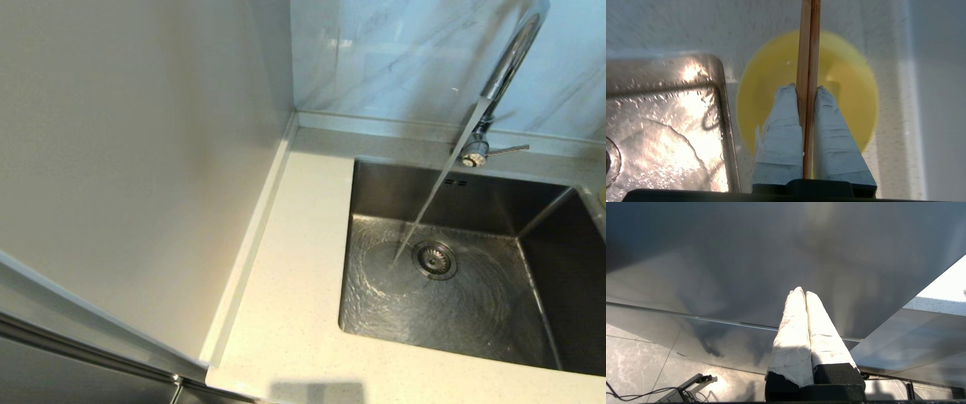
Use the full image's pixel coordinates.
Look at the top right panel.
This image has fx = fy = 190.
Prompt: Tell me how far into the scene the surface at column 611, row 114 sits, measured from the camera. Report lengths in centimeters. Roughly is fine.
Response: Roughly 33cm.

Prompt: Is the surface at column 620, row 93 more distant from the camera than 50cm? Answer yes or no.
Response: no

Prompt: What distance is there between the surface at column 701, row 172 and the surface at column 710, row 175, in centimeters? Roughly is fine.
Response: 2cm

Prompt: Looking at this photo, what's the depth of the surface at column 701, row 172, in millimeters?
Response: Close to 364mm.

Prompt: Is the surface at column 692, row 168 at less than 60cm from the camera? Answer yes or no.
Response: yes

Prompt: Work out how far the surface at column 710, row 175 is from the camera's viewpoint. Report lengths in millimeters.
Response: Depth: 368mm.

